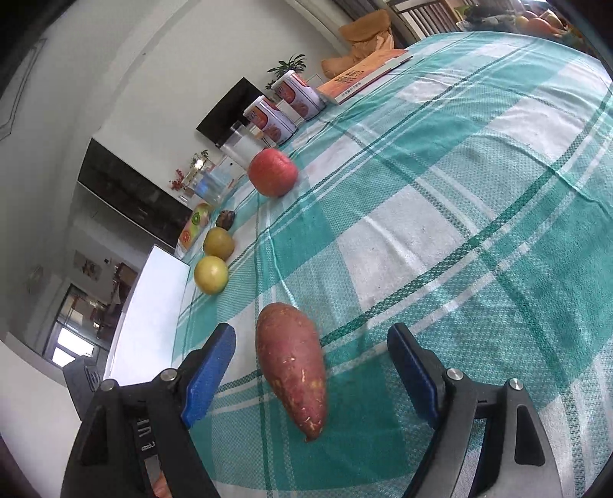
Prompt: how about pixel [281, 127], is it farther than 59 cm from the camera
Reply YES or NO.
Response: NO

Prompt: Can you tell me whether pixel [330, 386] or pixel [196, 212] is closer to the camera?
Response: pixel [330, 386]

Prompt: Camera distance of pixel [469, 272]? (in centimeters)
Response: 10.6 cm

Prompt: how far pixel [196, 212] from the reddish-brown tapered sweet potato located at [293, 362]
(in centimeters)
Response: 57.2 cm

